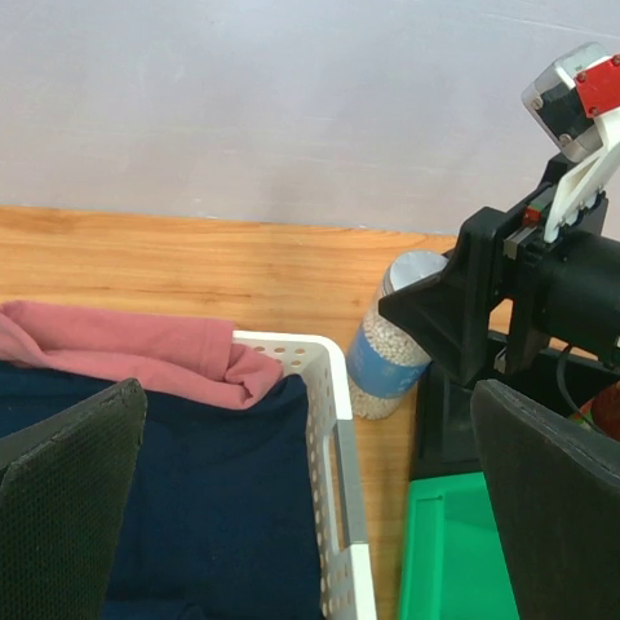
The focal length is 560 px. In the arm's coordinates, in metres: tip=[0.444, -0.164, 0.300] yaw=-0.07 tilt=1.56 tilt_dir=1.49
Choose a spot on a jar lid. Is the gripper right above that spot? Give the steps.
Jar lid: pixel (404, 268)
Spot straight below the gripper: (236, 592)
Gap right in the image ~ 0.084 m
Gap up in the image ~ 0.178 m
Image right, in the arm's axes = (cos(yaw), sin(yaw)) = (cos(-0.07), sin(-0.07)) = (0.998, -0.070)
Image up, in the arm's axes = (-sin(yaw), cos(yaw)) = (0.070, 0.998)
Move = gap right * image right + gap up * image up = 0.084 * (0.998, -0.070) + 0.178 * (0.070, 0.998) = (0.096, 0.172) m
Target = tip + move = (0.444, -0.164) + (0.096, 0.172) = (0.540, 0.008) m
Distance to move = sqrt(0.096**2 + 0.172**2) = 0.197 m
Lined up (within 0.02 m)? 0.197 >= 0.02, so no
